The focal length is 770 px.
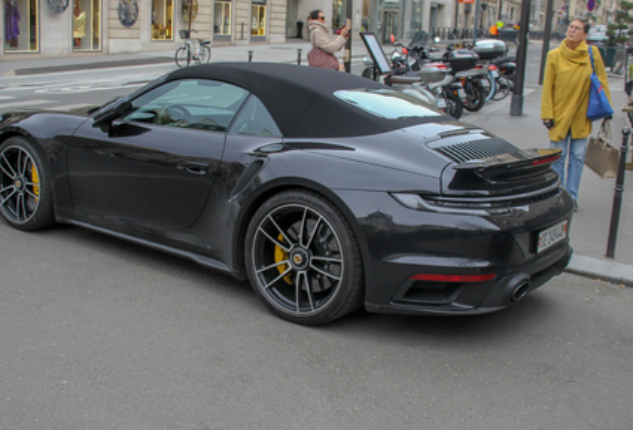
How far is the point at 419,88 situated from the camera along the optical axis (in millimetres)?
12157

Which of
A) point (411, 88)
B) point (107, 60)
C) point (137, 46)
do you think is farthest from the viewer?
point (137, 46)

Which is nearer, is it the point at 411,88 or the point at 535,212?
the point at 535,212

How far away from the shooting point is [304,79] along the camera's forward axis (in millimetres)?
4726

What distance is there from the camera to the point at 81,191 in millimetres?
5286

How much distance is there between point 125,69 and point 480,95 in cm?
1547

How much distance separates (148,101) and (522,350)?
112 inches

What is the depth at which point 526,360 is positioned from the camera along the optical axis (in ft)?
13.0

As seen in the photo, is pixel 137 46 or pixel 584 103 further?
pixel 137 46

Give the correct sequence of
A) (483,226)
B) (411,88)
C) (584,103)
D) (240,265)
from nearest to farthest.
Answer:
(483,226), (240,265), (584,103), (411,88)

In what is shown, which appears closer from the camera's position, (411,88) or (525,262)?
(525,262)

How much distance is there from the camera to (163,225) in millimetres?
4810

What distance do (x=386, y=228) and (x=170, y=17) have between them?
113ft

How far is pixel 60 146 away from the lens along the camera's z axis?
212 inches

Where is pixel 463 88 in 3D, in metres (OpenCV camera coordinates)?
(2.83, -2.43, 14.95)

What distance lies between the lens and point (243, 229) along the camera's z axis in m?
4.44

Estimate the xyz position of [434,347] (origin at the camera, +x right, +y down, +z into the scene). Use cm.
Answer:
(62, 70, 406)

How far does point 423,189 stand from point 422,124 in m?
0.84

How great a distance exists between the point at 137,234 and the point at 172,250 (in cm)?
34

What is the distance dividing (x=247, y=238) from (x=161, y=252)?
1.10 meters

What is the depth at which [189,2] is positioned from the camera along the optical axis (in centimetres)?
3644

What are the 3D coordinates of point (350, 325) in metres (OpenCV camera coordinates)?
(0.19, 0.61, 4.30)

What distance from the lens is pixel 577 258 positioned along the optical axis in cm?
578
